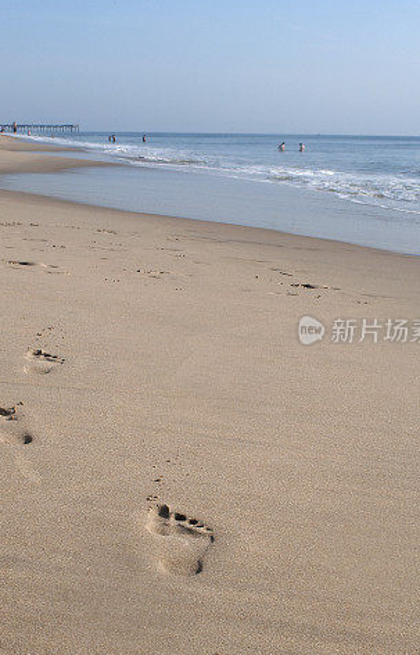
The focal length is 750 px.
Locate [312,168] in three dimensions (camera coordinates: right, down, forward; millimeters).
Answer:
(4785, -7464, 35608)

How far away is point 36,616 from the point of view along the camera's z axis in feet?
6.65

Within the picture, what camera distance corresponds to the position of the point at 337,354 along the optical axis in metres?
4.82

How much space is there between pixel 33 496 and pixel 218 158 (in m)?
42.8

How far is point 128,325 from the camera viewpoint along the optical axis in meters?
4.95

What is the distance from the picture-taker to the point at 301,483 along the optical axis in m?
3.00

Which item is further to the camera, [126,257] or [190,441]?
[126,257]

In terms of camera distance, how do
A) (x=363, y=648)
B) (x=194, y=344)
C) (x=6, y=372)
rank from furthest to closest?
(x=194, y=344) > (x=6, y=372) > (x=363, y=648)

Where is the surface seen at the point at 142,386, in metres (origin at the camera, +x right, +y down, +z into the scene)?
(-0.35, 0.31, 3.86)

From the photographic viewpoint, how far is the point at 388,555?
2.55 metres

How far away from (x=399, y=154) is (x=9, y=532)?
64756 millimetres

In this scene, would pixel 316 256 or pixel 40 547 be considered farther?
pixel 316 256

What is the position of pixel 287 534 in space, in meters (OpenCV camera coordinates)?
(0.27, 0.72, 2.61)

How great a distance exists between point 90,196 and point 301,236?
22.7 feet

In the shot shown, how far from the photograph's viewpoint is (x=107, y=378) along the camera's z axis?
12.8ft

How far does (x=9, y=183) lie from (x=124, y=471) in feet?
56.1

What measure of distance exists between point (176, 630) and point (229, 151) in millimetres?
60150

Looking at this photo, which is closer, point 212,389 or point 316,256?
point 212,389

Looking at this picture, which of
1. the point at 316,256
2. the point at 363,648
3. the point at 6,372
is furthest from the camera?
the point at 316,256

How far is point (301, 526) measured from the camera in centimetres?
268

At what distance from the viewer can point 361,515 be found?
2.80 metres

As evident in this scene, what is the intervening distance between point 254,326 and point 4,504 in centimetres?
299

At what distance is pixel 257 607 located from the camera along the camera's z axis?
2207 millimetres
